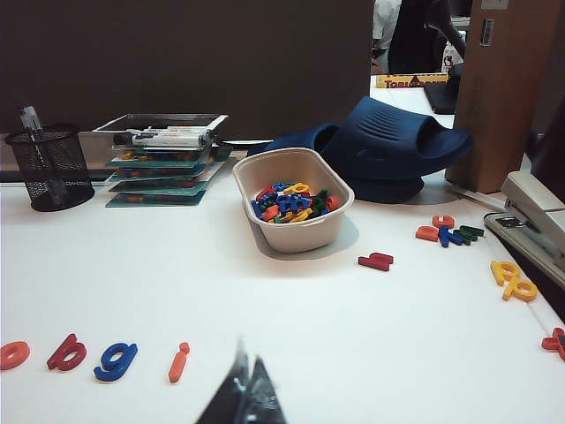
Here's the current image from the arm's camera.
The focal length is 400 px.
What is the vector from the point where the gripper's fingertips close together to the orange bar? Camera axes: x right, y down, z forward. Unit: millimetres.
(-72, 76, 203)
